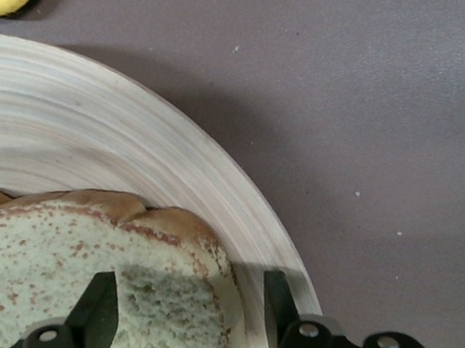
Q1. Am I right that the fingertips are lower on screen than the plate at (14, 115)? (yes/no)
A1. Yes.

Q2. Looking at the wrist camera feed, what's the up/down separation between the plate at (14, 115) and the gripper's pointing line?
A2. 6.7 cm up.

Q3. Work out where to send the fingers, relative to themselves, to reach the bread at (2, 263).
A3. 7.4 cm to the left, then 0.9 cm up, then 0.4 cm forward.

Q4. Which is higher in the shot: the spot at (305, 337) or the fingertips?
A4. The fingertips.

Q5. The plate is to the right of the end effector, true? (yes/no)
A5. No.

